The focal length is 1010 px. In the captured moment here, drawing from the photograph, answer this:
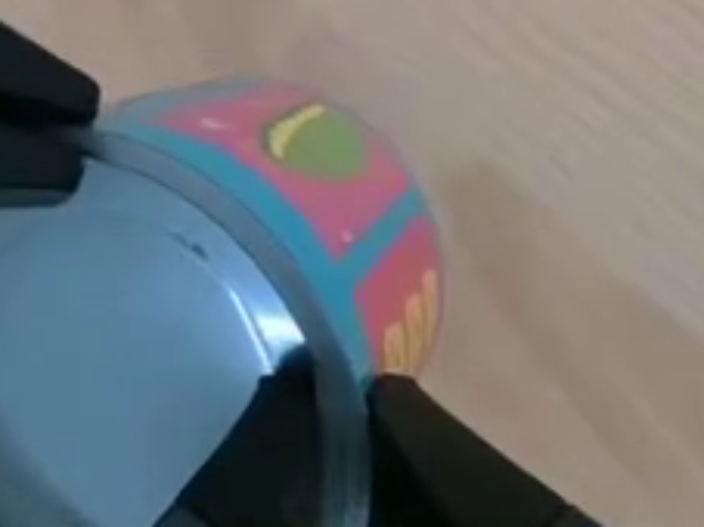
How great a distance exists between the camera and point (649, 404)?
0.220 metres

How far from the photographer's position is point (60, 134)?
0.329ft

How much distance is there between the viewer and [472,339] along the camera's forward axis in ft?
0.755

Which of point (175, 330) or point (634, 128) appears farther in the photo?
point (634, 128)

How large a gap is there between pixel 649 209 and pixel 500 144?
3.5cm

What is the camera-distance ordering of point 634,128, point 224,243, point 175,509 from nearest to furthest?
point 175,509, point 224,243, point 634,128

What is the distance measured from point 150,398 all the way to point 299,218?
1.09 inches

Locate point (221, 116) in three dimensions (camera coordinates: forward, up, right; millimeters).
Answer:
(121, 18, -16)

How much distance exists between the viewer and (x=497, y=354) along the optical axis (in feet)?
0.750

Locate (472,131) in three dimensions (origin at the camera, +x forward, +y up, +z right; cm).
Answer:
(23.5, 3.0, 2.7)

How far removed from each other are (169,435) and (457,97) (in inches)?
5.59

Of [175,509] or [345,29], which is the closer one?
[175,509]

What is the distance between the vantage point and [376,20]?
0.243 metres

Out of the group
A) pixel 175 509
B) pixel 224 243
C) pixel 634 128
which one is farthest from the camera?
pixel 634 128

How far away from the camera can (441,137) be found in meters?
0.236

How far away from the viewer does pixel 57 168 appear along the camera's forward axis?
9.6 centimetres

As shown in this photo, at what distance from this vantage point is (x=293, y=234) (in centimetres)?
10.5

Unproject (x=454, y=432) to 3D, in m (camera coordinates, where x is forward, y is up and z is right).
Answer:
(0.092, -0.015, 0.009)

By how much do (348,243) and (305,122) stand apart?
2.6 cm

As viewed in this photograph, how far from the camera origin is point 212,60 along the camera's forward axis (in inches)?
9.96

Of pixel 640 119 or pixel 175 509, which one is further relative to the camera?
pixel 640 119

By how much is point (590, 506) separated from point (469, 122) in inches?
3.48
